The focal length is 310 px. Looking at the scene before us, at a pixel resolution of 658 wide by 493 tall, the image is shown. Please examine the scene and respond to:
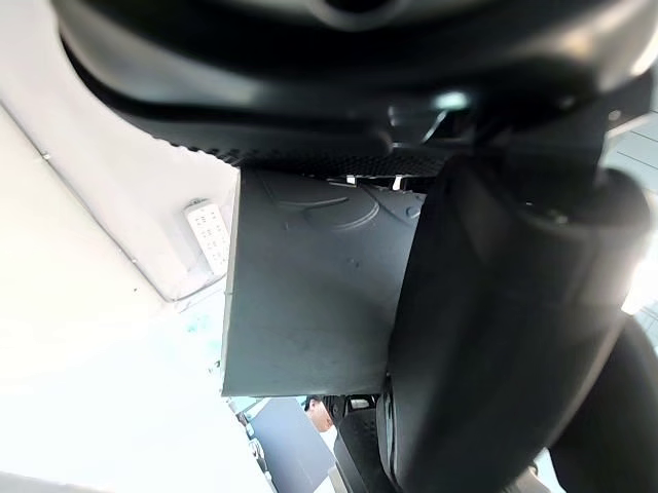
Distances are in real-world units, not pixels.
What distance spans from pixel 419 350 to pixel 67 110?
2.228ft

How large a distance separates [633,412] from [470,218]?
0.042 metres

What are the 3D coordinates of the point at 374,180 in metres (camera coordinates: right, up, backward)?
(0.009, 0.022, -0.082)

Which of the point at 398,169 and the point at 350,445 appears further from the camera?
the point at 350,445

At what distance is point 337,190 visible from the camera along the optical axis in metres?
0.081

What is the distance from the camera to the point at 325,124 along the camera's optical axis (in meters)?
0.051

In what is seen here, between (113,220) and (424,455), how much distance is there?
29.36 inches

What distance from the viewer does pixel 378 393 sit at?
0.090 metres

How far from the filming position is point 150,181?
624 mm

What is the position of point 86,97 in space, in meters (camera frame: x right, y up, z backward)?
(-0.417, 0.270, -0.493)

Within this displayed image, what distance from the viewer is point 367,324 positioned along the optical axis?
3.13 inches

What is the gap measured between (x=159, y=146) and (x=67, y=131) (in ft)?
0.456

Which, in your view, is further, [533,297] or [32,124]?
[32,124]

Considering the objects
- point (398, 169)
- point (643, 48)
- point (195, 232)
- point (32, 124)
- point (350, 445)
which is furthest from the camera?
point (195, 232)

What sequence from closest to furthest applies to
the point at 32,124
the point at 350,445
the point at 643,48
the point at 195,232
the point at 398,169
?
the point at 643,48, the point at 398,169, the point at 350,445, the point at 32,124, the point at 195,232

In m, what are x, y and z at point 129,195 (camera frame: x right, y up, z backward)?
(-0.429, 0.135, -0.614)

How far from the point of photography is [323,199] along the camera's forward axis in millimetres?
79

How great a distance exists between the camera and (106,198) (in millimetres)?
591

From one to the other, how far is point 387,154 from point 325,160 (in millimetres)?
14

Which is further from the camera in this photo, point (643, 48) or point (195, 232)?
point (195, 232)

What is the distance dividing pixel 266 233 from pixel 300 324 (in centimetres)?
2.4

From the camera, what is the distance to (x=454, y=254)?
0.050 m

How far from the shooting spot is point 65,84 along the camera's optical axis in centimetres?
46.7
